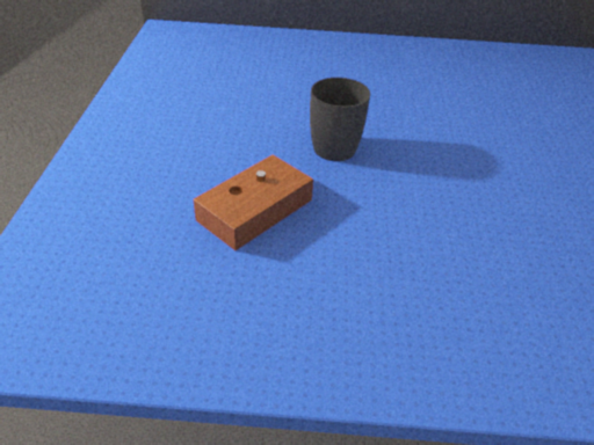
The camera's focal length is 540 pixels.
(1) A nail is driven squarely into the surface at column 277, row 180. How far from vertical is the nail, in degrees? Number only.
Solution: 0
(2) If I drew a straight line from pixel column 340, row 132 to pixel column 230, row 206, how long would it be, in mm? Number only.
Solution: 229
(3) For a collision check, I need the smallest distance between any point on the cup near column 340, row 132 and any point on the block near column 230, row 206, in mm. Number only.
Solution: 84
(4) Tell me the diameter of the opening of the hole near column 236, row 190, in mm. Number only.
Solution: 21
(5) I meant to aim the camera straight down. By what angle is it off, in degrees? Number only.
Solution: 47
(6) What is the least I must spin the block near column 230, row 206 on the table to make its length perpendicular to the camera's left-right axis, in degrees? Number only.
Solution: 41
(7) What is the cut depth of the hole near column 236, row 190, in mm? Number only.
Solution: 8
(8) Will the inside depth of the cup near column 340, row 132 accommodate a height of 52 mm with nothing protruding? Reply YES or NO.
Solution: YES
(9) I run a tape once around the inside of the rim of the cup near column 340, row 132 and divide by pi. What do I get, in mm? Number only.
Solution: 92
